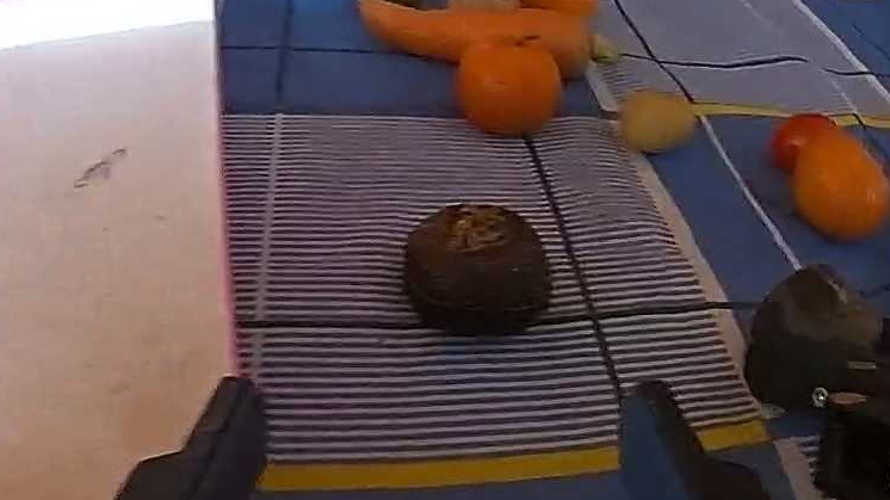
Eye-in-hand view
* **range the large orange at 840,187 to the dark round fruit at 476,258 (millimetres):** 137
* **estimated width of the dark round fruit at 476,258 (millimetres):** 39
* **closer to camera (the large orange at 840,187 vs the yellowish fruit at 655,123):** large orange
* **the dark round fruit at 476,258 depth estimate (millimetres):** 191
